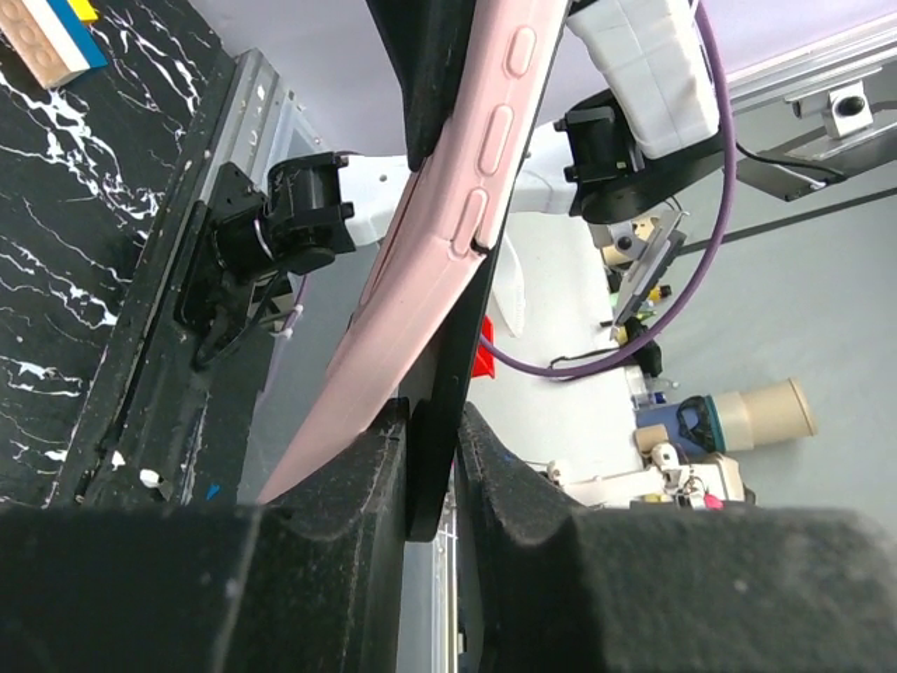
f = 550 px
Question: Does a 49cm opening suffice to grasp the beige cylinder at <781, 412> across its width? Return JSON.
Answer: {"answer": true}

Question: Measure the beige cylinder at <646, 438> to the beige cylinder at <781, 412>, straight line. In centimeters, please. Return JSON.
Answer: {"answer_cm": 50}

